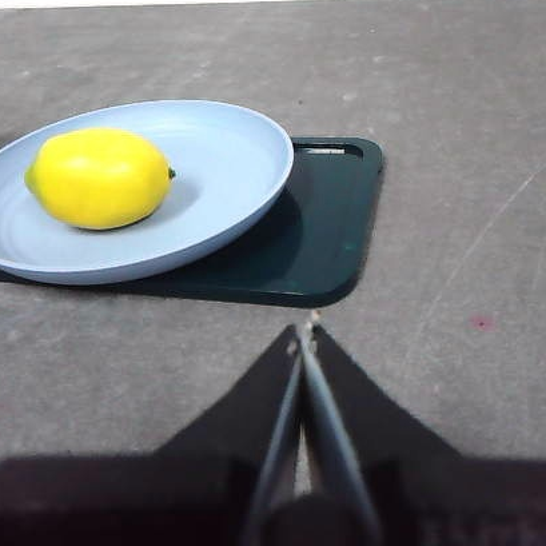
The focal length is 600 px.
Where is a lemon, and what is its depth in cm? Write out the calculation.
Location: (98, 178)
Edges: (24, 178), (170, 178)
Apparent size = 170 − 24 = 146 px
Actual size ≈ 7.7 cm
Distance from the camera = focal length × actual size / apparent size = 600 × 7.7 / 146 = 31.6 cm
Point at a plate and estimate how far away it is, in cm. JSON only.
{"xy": [228, 152], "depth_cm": 40.1}
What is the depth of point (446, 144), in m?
0.411
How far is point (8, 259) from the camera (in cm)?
31.9
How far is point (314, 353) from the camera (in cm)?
11.3
